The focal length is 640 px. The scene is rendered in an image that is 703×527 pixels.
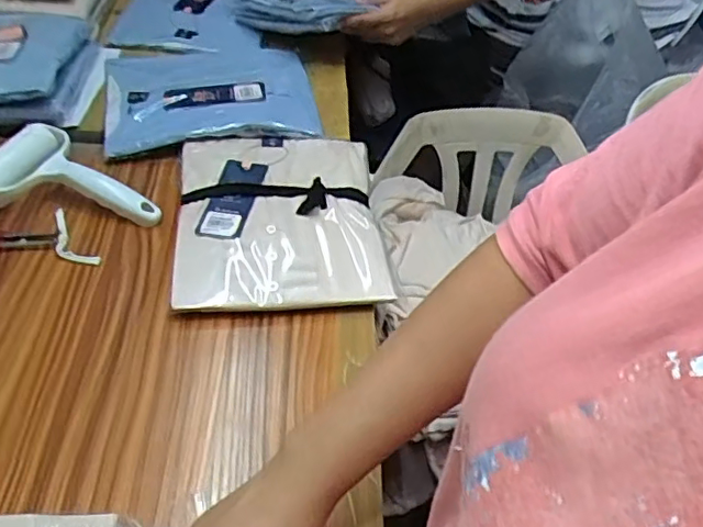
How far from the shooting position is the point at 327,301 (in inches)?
23.44

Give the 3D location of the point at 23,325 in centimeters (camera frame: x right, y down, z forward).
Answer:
(-30.1, 5.7, 58.4)

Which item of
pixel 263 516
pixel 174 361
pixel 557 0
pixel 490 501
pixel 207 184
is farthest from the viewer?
pixel 557 0

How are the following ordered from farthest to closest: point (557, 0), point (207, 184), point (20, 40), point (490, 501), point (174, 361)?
point (557, 0)
point (20, 40)
point (207, 184)
point (174, 361)
point (490, 501)

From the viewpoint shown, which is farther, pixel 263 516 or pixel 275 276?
pixel 275 276

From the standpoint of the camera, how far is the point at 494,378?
23.8 cm

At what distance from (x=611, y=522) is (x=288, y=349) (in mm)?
419

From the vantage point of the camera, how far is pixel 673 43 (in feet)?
5.56

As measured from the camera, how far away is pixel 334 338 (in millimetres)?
589

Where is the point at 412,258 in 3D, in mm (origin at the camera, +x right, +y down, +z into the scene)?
(87, -7, 909)

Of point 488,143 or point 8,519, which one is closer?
point 8,519

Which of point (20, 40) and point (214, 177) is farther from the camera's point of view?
point (20, 40)

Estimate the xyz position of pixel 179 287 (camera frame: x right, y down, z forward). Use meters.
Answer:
(-0.155, 0.021, 0.575)

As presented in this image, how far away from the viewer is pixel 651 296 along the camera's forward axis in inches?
7.53

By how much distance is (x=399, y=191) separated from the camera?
1.01 m

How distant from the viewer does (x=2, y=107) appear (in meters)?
0.70

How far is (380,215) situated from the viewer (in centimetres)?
96.0

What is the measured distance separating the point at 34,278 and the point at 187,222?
151mm

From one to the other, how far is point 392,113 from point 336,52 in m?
0.16

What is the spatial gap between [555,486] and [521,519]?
0.054ft

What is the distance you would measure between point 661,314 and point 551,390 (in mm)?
43

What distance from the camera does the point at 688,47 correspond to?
2043 mm

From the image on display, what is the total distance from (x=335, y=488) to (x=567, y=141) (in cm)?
92.6
